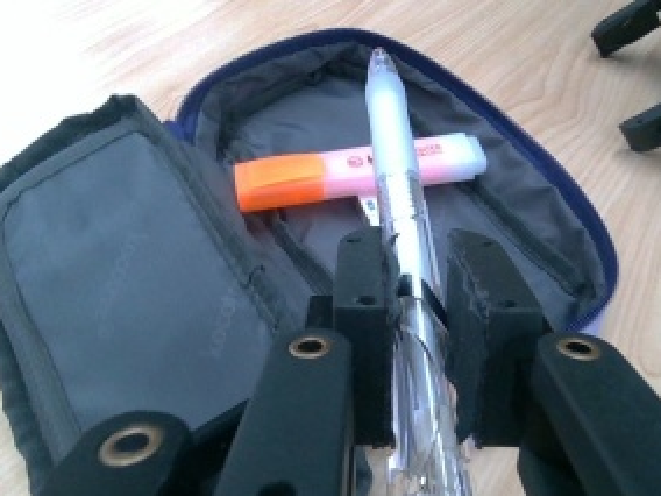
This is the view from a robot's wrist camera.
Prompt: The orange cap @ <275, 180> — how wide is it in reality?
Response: Somewhere near 2.3 cm.

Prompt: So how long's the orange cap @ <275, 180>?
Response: 4.1 cm.

